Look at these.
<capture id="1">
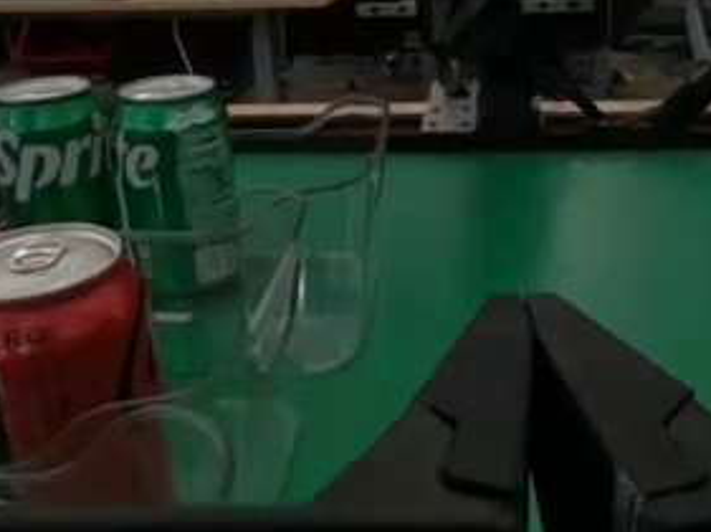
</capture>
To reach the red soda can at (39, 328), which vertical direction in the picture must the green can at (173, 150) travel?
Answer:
Down.
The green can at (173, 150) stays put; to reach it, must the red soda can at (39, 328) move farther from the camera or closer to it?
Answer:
Farther.
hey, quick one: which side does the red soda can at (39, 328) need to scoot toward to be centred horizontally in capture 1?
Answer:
Right.
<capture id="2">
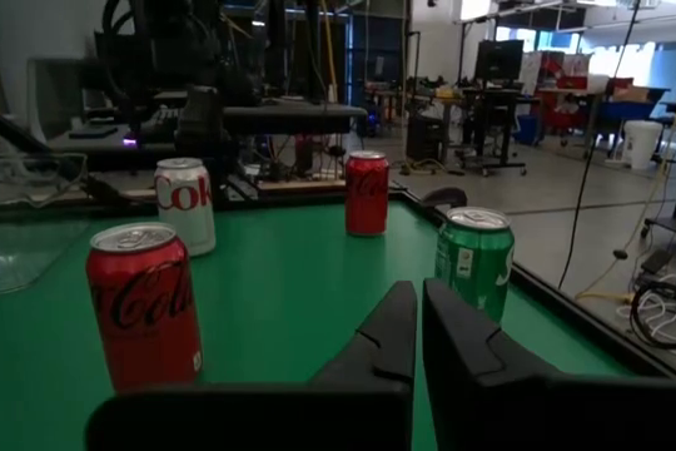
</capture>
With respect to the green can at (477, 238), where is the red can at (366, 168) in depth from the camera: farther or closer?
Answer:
Farther.
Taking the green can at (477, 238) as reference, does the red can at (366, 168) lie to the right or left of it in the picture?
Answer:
Left.
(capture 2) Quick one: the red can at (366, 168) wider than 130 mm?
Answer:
No.
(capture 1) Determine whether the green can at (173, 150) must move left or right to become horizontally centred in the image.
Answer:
Right.
